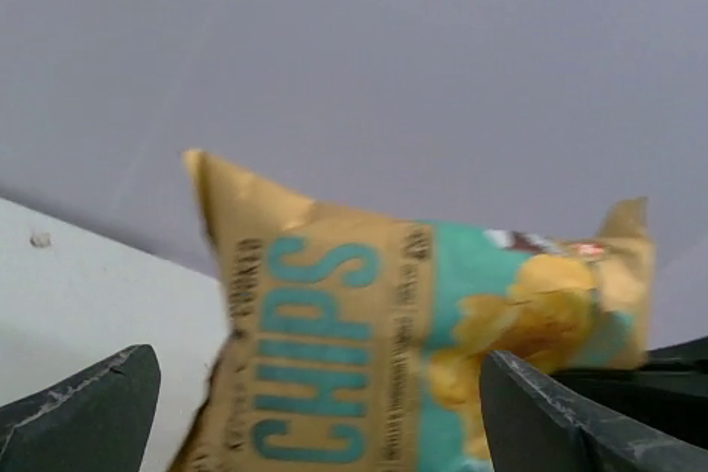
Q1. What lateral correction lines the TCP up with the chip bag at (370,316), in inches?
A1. right 0.8

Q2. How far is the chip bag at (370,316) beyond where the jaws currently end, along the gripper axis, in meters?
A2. 0.084

